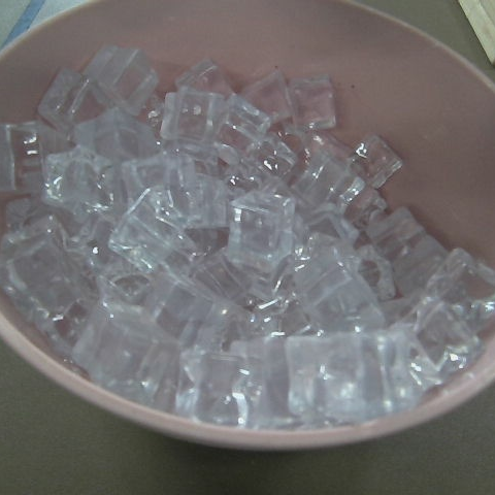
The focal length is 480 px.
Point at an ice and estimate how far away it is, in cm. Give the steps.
Pixel: (122, 71)
Edges: (100, 50), (148, 96)
Size in pixels = sqrt((148 - 100)**2 + (96 - 50)**2) = 66 px
True size ~ 2.7 cm
Distance from the camera = focal length * true size / size in pixels = 480 * 2.7 / 66 = 19.6 cm
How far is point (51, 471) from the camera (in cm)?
18.4
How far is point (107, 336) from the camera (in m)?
0.138
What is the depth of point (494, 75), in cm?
36.3
